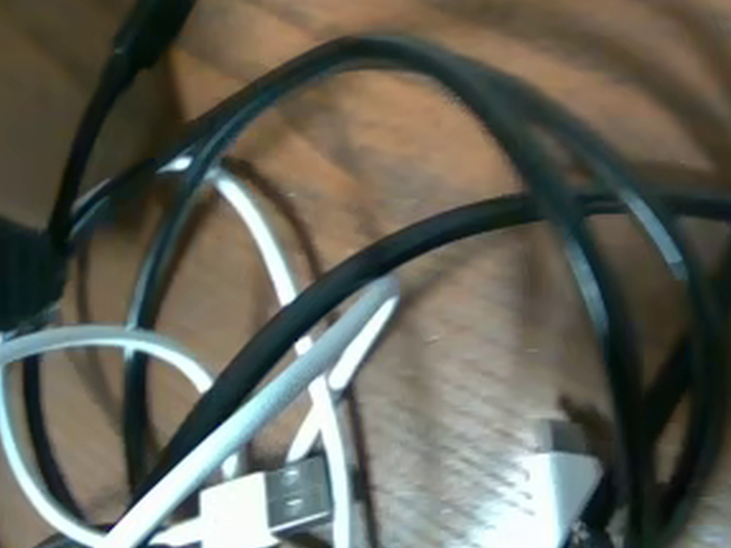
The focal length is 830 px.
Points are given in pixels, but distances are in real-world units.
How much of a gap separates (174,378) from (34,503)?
5.5cm

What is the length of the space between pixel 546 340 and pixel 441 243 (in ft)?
0.080

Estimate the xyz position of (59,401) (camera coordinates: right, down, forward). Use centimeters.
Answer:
(-7.6, 3.2, 20.1)

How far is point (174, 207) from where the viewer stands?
0.178 meters

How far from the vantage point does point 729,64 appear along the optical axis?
0.125 metres

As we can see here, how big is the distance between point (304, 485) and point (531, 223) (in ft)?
0.210

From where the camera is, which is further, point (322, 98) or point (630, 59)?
point (322, 98)

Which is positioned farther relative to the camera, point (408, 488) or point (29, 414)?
point (29, 414)

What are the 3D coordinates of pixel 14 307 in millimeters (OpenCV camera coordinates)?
(-67, 6, 155)

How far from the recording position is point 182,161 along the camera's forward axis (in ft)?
0.588

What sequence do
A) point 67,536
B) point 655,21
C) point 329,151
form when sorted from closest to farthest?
point 655,21 → point 329,151 → point 67,536

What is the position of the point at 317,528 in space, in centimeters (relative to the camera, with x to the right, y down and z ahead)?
(-0.9, 5.0, 15.8)

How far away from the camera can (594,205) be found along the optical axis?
0.132m

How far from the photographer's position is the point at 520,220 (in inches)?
5.48

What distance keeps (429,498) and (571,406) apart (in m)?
0.032

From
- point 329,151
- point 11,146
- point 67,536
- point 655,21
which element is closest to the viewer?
point 655,21

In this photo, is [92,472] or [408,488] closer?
[408,488]

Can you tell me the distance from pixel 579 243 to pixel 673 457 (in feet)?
0.117

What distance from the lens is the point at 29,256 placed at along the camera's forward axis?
0.513ft

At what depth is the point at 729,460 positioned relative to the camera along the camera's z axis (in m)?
0.121

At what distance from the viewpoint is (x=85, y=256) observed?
0.651 ft

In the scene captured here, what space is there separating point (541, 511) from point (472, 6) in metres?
0.087

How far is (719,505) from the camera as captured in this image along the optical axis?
12.2 cm
